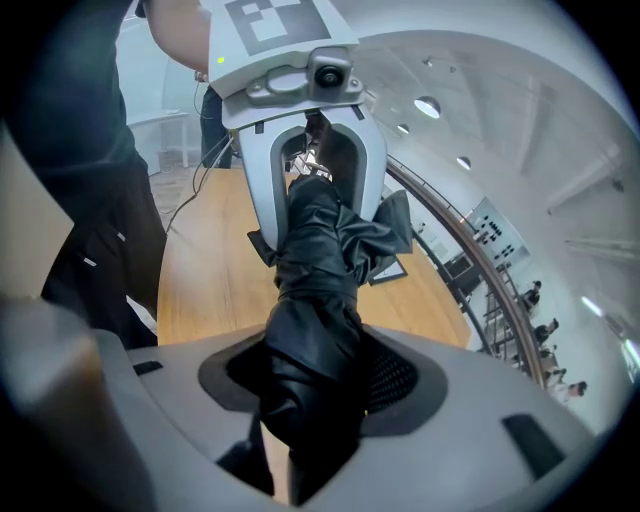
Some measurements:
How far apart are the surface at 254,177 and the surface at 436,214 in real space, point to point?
It's about 93.6 cm.
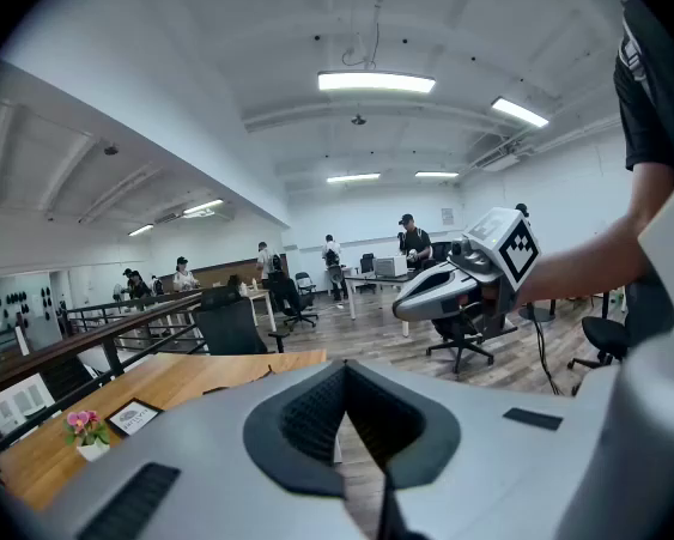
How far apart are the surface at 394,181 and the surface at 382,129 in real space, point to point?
It's about 198.1 cm.
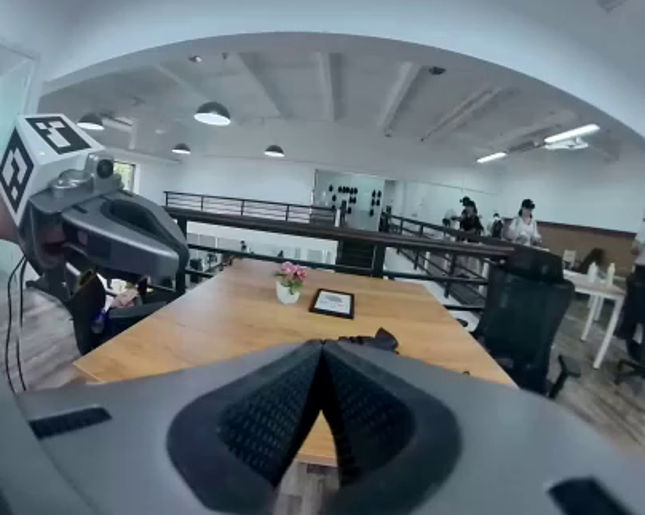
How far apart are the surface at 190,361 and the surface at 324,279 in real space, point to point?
It's about 74.3 cm.
